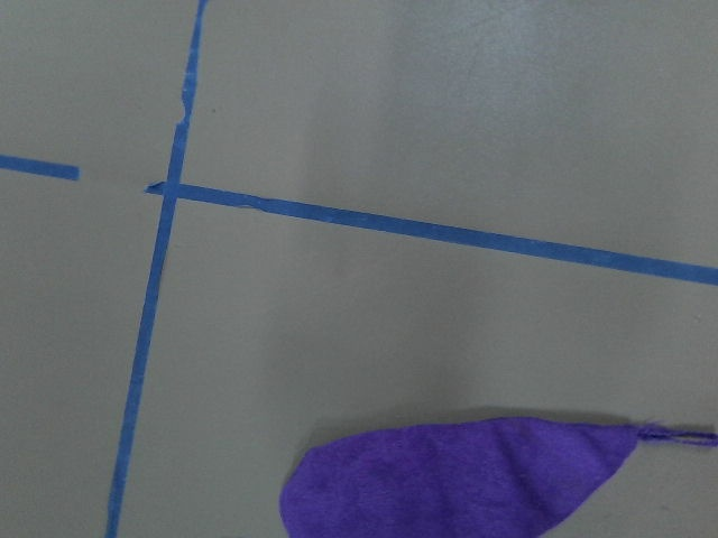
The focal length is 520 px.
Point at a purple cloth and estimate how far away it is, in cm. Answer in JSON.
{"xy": [499, 476], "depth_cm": 28.6}
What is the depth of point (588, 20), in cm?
31.2
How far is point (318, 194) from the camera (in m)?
0.335
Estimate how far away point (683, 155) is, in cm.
30.2
